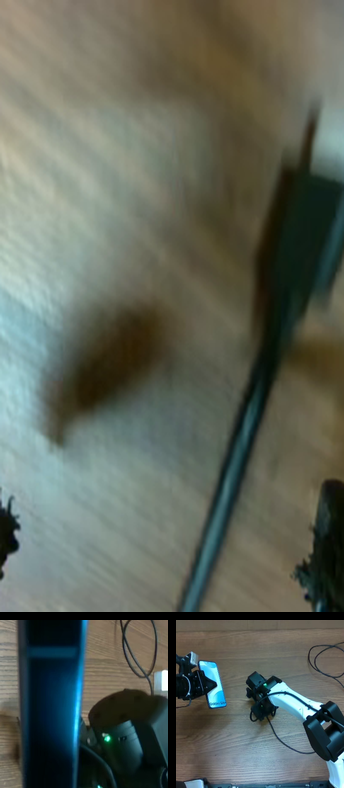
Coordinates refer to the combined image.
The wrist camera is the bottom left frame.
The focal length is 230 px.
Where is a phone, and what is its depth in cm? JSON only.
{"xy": [51, 718], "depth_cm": 4.9}
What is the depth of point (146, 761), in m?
0.200
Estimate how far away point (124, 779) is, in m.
0.219
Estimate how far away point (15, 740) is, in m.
0.368
